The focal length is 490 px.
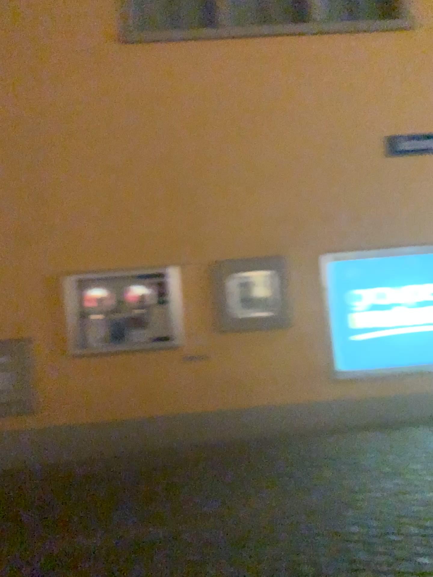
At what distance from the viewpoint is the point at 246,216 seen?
16.0ft

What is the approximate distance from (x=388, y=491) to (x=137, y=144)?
3.71m

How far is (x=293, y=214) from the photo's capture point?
4.90 metres

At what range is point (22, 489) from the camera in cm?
405

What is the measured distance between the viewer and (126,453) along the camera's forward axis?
15.1 feet

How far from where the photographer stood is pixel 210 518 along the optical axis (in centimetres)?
330

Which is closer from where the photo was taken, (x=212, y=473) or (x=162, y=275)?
(x=212, y=473)

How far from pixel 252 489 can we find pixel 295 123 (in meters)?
3.47

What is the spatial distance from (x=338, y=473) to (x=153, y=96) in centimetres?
383

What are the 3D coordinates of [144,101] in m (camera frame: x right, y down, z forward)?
(-0.71, -1.79, 4.84)

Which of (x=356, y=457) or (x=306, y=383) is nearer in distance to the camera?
(x=356, y=457)

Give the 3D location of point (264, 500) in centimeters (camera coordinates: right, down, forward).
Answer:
(34, 156, 348)

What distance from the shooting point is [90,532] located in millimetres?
3297

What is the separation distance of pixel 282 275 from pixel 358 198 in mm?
1106

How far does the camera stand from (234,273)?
4.84 m

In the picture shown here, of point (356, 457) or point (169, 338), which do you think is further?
point (169, 338)

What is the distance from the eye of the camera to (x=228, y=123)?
4895 millimetres

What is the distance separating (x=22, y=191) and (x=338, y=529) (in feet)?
13.0

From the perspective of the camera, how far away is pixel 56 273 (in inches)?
186

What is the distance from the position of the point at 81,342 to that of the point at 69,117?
87.5 inches

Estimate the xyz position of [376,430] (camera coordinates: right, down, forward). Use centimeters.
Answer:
(151, 139, 456)
